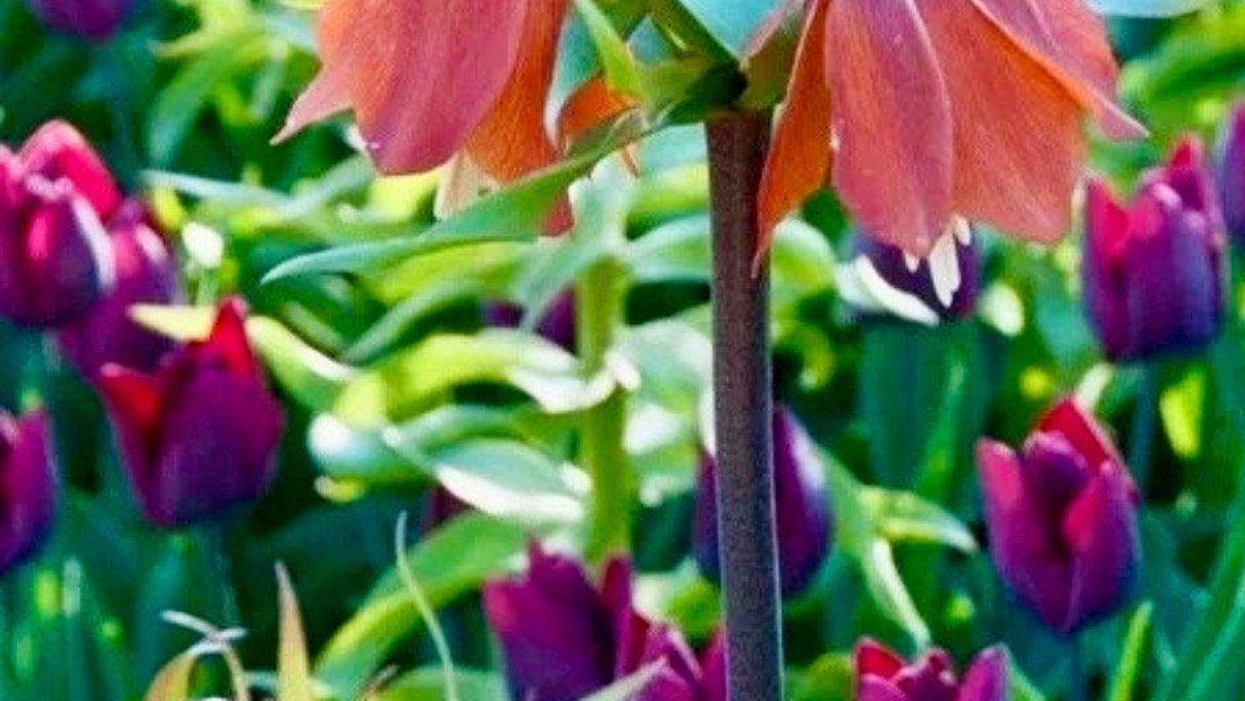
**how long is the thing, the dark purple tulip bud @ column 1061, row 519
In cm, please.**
4.5 centimetres

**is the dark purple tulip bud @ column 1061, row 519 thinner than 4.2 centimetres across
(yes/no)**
yes

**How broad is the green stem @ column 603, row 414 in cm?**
1.0 centimetres

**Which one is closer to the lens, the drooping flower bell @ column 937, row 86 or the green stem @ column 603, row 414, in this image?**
the drooping flower bell

